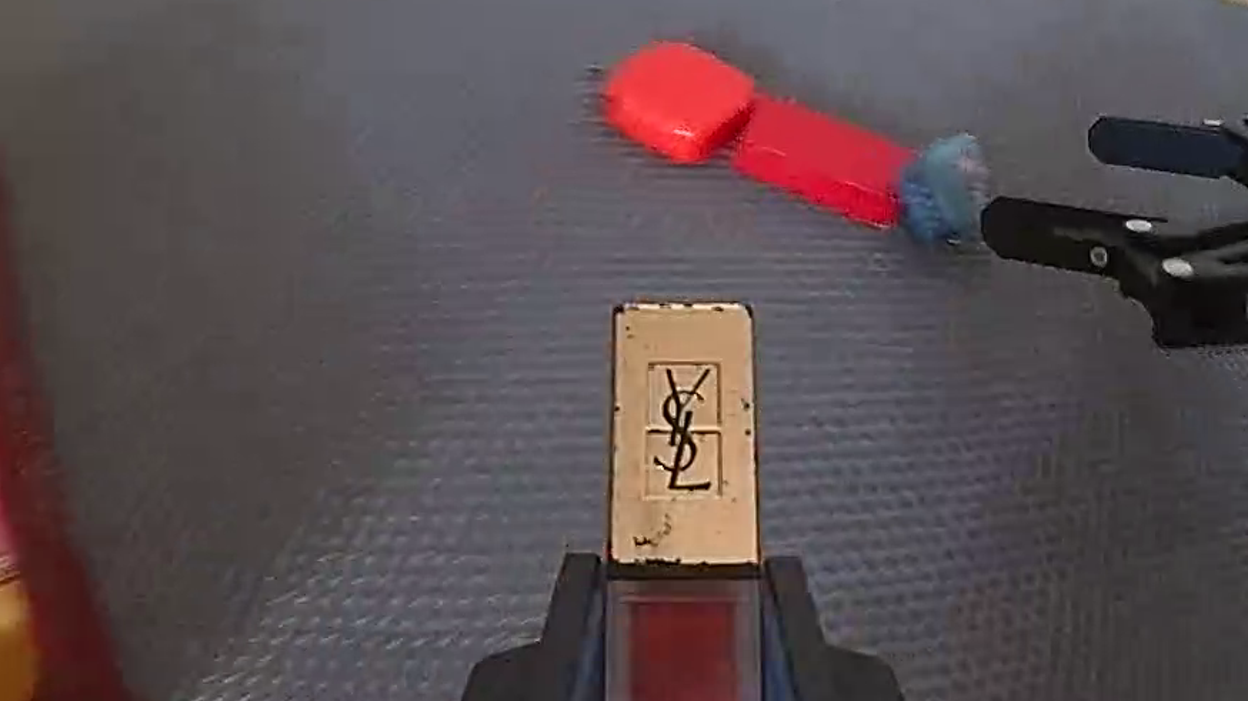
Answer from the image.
What's the range from the camera to the red rectangular block at [793, 147]?

~28.6 centimetres.

What depth does the camera see the rounded red block at [674, 96] at?

~28.2 centimetres.

Let's figure out how wide the rounded red block at [674, 96] is.

~4.7 centimetres.

